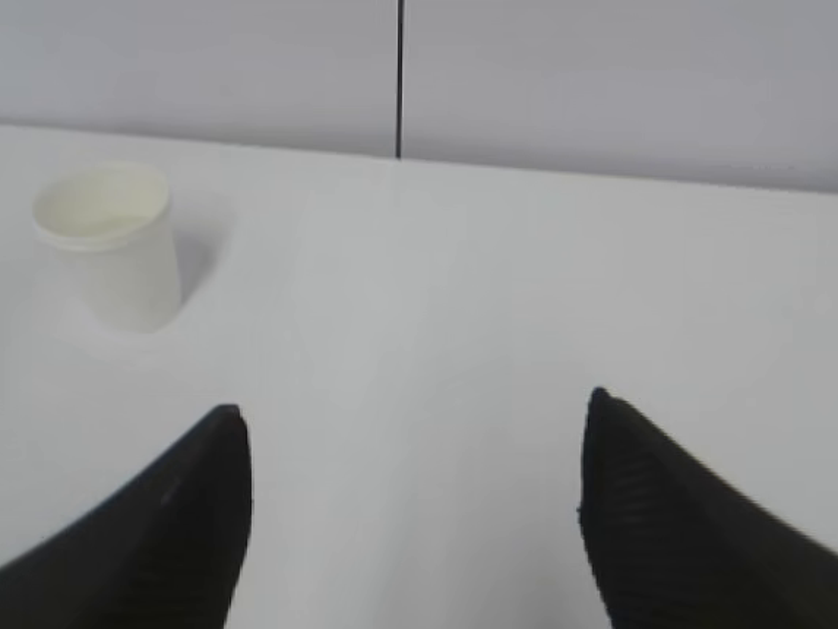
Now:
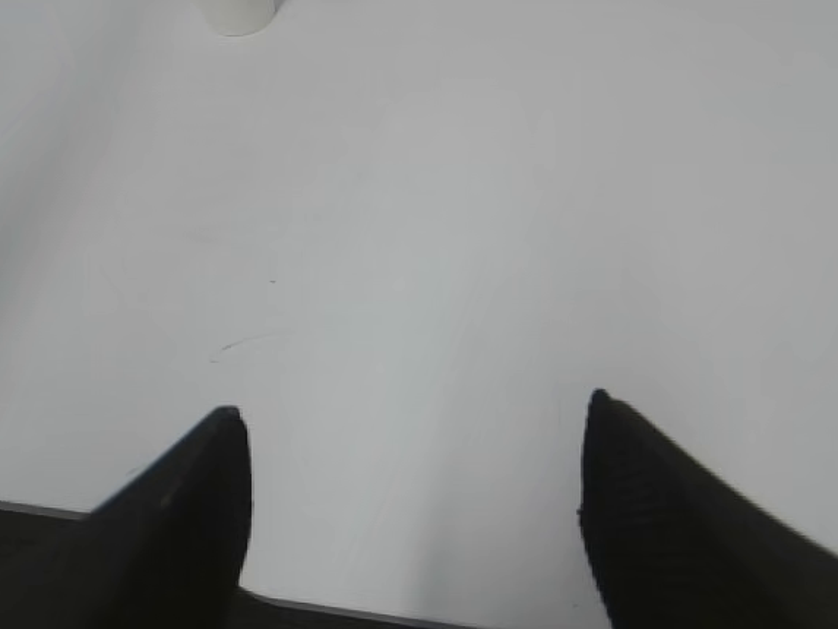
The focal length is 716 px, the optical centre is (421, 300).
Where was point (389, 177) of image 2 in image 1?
[308, 563]
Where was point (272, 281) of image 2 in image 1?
out of view
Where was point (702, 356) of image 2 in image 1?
out of view
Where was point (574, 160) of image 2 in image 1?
[543, 542]
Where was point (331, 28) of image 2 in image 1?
[250, 326]
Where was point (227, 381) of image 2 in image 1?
out of view
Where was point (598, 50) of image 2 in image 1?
[564, 373]
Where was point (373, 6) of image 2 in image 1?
[303, 298]
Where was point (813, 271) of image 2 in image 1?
out of view
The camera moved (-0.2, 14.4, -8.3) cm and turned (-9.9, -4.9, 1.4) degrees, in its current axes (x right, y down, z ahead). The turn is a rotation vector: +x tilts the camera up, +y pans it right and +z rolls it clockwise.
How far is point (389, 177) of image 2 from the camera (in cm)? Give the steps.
In image 1: (308, 563)
Lens distortion: small
Corrected for the turn = (308, 563) rotated by (9.9, 4.9, -1.4) degrees = (379, 430)
Parallax in y = 430 - 177 = 253 px
Pixels from centre = 430 - 300 = 130 px
Depth = (focal length * move down - pixels from centre * move ahead) / parallax = (716 * 14.4 - 130 * (-8.3)) / 253 = (10310.4 - (-1079)) / 253 = 11389.4 / 253 = 45.0 cm
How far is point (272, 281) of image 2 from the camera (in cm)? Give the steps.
In image 1: out of view, so can't triangulate
Estimated depth ~ 40.9 cm
